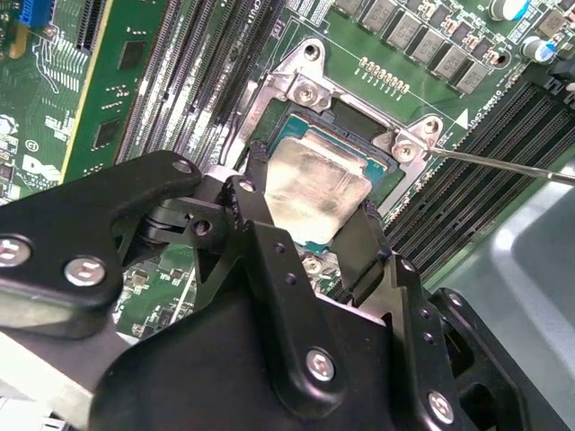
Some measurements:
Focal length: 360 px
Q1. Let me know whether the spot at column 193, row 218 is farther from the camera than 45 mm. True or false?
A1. true

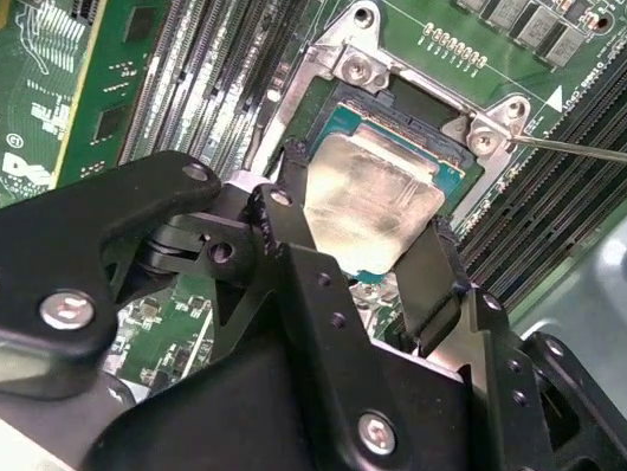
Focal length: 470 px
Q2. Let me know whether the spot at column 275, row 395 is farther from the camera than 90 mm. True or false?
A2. false

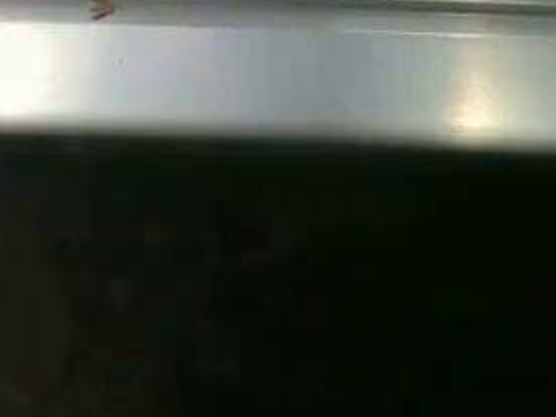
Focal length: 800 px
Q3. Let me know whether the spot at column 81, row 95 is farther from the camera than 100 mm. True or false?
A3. true

